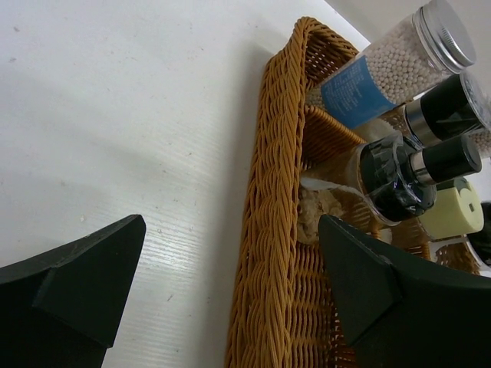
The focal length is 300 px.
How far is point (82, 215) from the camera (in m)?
0.185
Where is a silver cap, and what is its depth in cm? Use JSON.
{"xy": [446, 34], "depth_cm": 20.6}
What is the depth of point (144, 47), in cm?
25.0
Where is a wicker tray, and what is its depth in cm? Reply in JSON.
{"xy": [284, 321], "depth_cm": 17.0}
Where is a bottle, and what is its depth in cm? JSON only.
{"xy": [382, 180], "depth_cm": 18.9}
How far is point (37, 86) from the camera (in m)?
0.193
